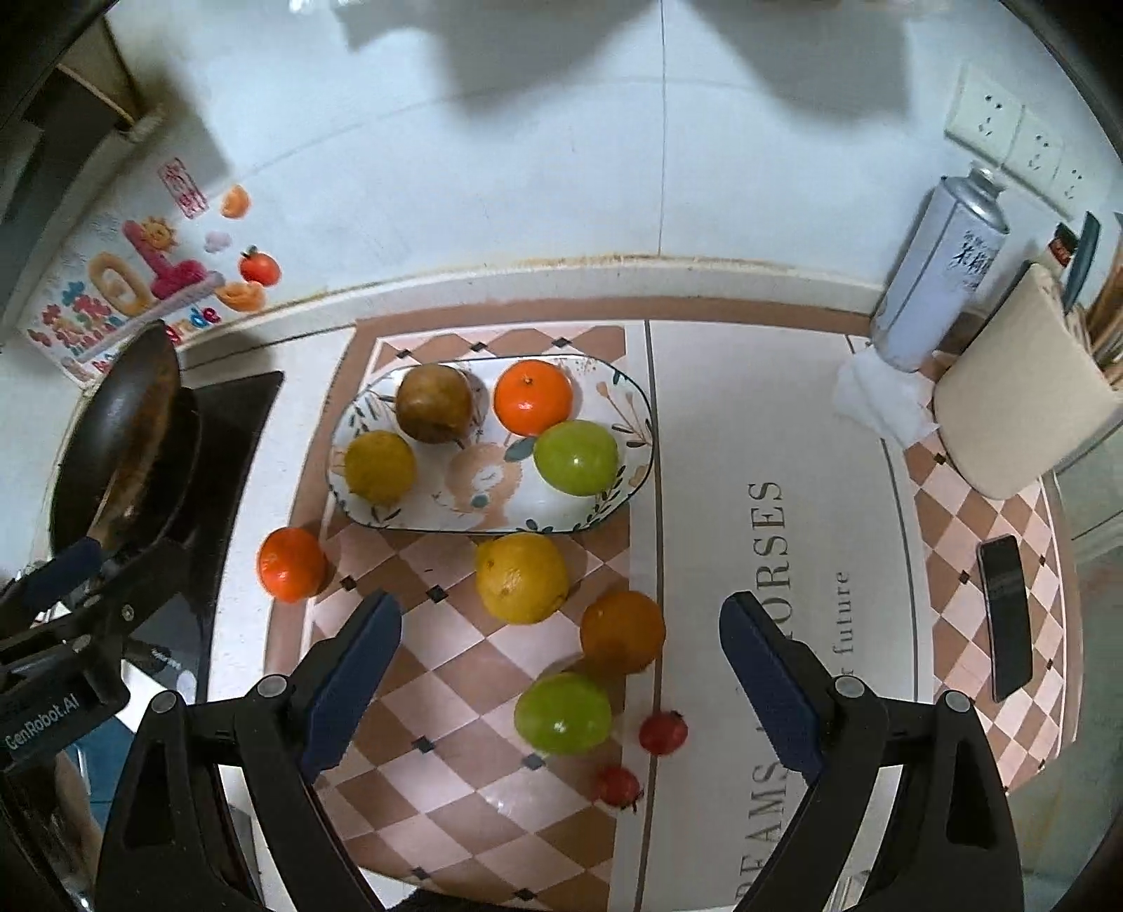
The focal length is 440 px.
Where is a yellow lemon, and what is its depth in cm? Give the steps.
Location: (520, 571)
Edge pixels: (508, 535), (534, 622)
Span in pixels = √((534 − 508)² + (622 − 535)²) = 91 px
Actual span ≈ 5.7 cm
Distance = focal length × actual span / span in pixels = 440 × 5.7 / 91 = 27.6 cm
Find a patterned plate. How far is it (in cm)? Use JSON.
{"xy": [481, 483], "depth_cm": 34.4}
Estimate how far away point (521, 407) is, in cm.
32.0
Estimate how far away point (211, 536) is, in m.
0.359
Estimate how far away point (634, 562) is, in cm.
31.1
